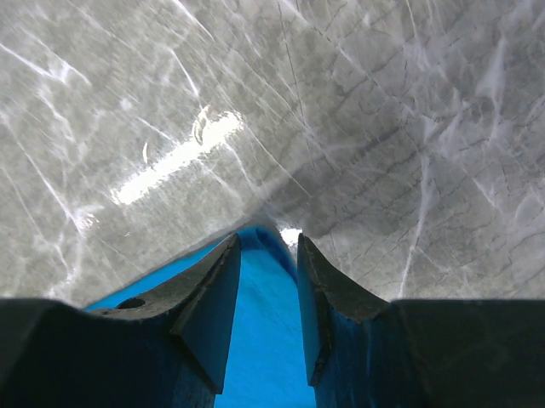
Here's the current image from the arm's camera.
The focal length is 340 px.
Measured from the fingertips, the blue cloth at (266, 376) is 4 inches away.
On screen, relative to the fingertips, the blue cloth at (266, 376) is lower.
